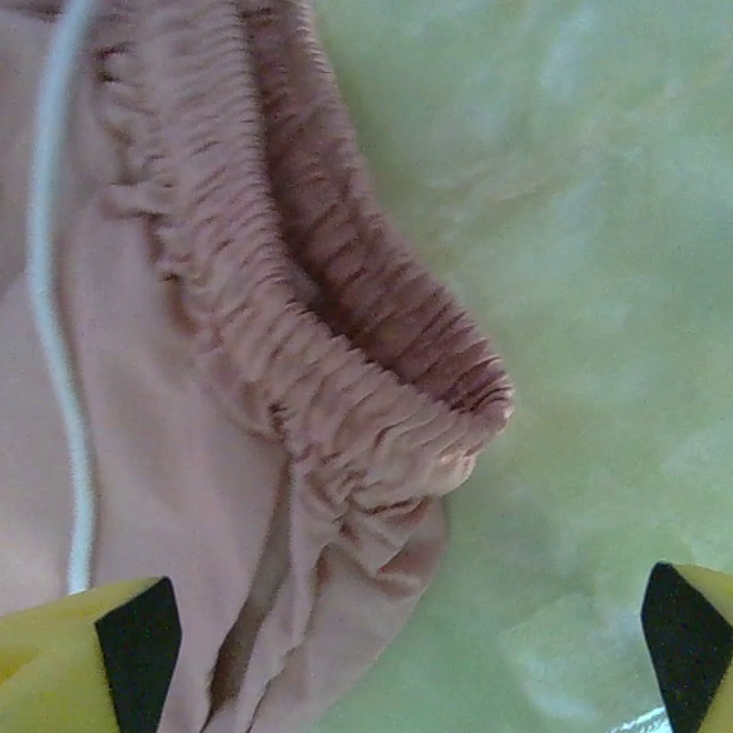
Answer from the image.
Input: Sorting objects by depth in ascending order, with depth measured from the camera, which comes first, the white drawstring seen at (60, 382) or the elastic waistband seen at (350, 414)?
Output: The elastic waistband
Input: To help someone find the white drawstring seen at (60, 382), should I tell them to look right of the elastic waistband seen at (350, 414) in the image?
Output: No
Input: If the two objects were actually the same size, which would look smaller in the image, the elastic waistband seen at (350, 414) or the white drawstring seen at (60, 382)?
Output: The white drawstring
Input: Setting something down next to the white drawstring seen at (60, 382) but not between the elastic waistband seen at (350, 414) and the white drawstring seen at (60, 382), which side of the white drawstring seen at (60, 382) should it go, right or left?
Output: Left
